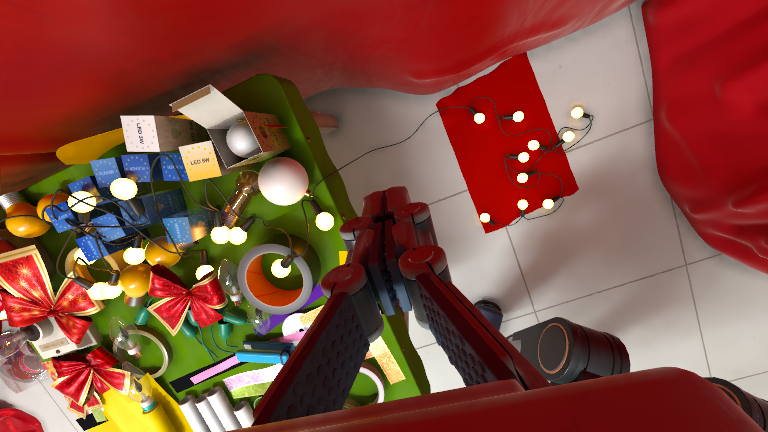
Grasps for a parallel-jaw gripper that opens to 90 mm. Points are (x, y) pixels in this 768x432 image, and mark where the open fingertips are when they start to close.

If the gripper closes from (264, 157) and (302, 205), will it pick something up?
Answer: No

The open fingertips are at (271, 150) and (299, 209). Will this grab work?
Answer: No

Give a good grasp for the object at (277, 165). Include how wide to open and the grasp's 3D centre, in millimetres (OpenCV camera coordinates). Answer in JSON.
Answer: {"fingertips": [[272, 207], [311, 163]], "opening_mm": 80, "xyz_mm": [-119, -39, 425]}

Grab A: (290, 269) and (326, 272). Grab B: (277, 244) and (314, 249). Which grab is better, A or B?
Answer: B

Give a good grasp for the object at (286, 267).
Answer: [[275, 250], [302, 261]]

